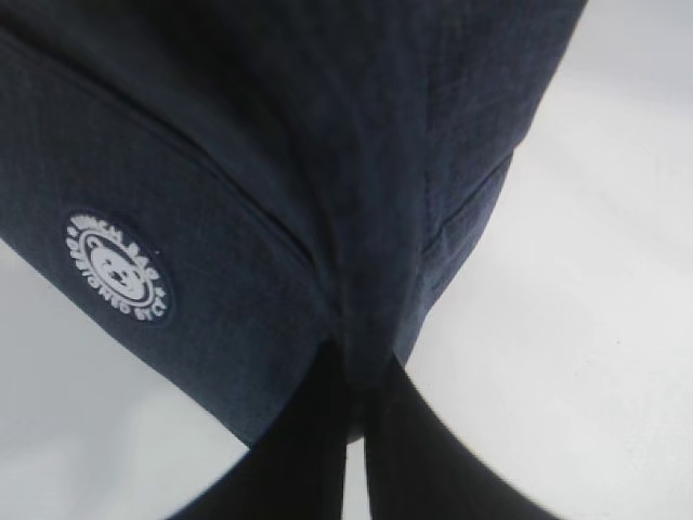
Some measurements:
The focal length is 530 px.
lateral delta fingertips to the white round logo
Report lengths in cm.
Approximately 6.5 cm left.
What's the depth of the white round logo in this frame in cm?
14.5 cm or so.
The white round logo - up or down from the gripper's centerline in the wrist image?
The gripper should go up.
